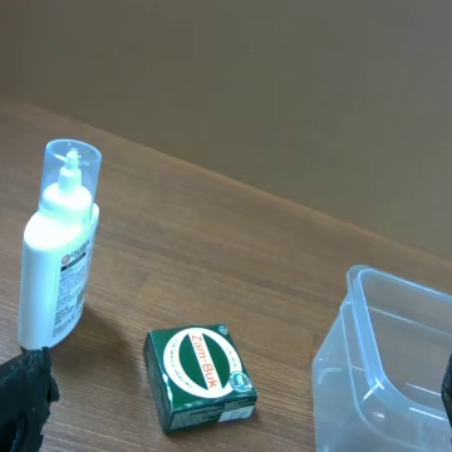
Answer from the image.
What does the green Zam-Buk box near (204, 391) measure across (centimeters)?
6.3
